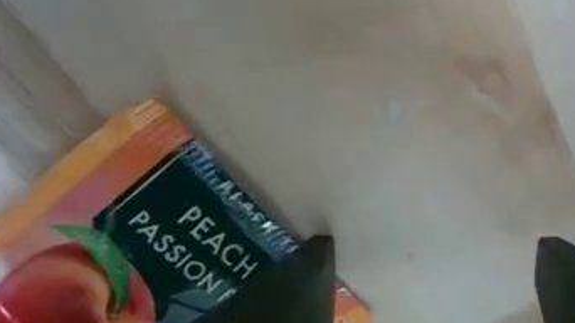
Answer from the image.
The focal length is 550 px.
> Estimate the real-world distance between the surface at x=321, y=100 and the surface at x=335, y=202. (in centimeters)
2.1 cm.
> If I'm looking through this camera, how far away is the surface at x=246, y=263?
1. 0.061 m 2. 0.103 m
2
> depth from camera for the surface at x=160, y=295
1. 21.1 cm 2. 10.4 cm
2
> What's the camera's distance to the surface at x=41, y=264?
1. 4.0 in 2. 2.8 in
1
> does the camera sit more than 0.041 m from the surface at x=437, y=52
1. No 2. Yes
2
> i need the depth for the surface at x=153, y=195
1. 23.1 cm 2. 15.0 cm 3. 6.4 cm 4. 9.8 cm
4
